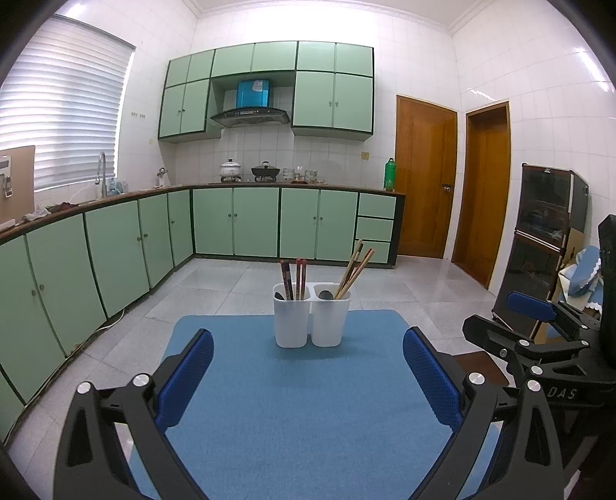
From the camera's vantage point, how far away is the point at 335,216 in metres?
2.191

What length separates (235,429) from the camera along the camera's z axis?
0.913ft

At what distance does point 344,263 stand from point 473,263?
5.477 feet

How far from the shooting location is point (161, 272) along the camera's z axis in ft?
5.607

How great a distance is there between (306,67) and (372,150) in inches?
47.38

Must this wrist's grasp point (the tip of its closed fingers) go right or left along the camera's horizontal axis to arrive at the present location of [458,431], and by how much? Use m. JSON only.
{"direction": "right", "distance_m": 0.044}

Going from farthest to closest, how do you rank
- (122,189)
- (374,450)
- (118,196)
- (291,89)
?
(291,89), (122,189), (118,196), (374,450)

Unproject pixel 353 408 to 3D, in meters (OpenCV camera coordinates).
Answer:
(0.076, 0.244, 0.332)

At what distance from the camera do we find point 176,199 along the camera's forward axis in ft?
6.141

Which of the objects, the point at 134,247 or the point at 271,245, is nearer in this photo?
the point at 134,247

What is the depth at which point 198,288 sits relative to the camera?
5.700ft

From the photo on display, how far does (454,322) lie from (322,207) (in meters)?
1.515

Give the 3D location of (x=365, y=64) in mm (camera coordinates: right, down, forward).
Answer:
(577, -1977, 1703)

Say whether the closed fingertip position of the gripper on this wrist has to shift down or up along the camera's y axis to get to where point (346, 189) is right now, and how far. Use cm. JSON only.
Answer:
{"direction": "up", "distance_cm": 70.6}

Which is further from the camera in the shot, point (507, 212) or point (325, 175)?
point (325, 175)

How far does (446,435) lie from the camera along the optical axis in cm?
25.3

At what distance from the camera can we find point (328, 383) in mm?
387

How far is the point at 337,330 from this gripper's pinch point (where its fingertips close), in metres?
0.363

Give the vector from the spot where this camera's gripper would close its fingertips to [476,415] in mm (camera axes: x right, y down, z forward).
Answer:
(53, 13, -83)

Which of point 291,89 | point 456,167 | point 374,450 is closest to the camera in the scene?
point 374,450

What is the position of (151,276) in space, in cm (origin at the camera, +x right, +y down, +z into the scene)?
(-120.9, 11.8, 154.4)

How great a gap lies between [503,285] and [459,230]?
57.19 inches

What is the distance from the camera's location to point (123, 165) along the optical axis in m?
1.583

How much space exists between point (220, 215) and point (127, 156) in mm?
1190

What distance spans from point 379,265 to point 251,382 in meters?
2.146

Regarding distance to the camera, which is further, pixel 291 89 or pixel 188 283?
pixel 291 89

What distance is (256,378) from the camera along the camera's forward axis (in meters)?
0.387
